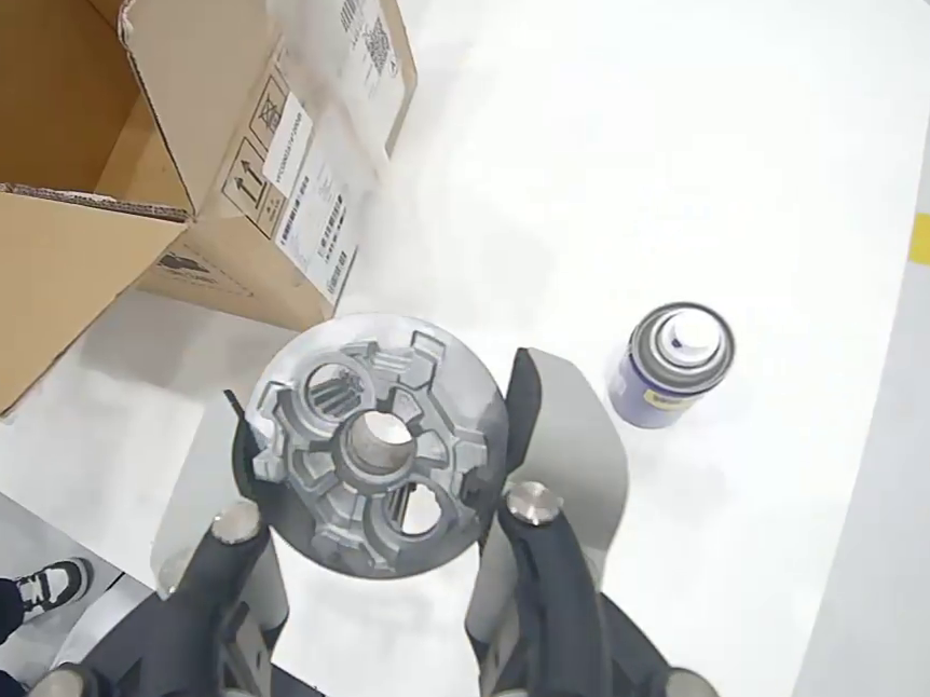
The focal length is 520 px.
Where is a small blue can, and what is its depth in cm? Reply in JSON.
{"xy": [671, 366], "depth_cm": 23.3}
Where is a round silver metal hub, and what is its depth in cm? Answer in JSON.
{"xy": [375, 459], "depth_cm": 10.6}
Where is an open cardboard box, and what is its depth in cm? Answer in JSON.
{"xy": [48, 121], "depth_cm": 45.1}
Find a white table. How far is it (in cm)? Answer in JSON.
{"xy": [639, 121], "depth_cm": 36.9}
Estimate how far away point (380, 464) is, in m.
0.10
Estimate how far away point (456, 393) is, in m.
0.10
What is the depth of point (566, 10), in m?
0.41
